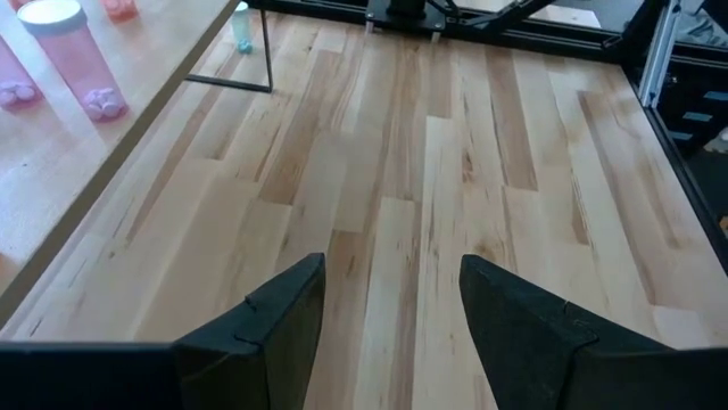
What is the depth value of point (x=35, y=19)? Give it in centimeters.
Roughly 17.5cm.

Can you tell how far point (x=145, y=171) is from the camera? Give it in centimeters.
Roughly 38.7cm.

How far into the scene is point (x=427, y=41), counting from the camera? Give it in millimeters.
Roughly 586mm.

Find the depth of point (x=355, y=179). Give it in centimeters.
Roughly 40.6cm.

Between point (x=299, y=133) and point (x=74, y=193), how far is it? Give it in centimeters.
Roughly 27.2cm.

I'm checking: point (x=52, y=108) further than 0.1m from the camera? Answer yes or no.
Yes.

